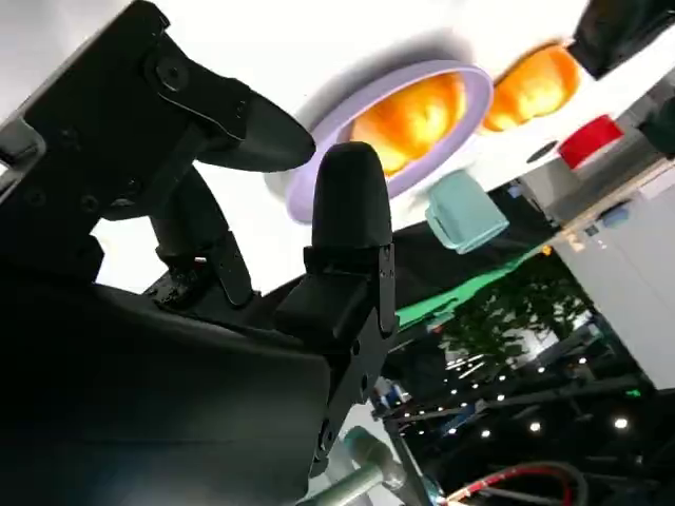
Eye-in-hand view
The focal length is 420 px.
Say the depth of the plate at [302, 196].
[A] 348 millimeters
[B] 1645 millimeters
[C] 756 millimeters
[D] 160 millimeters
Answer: A
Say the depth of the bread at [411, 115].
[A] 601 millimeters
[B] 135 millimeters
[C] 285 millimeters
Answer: C
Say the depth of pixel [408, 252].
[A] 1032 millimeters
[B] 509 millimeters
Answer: A
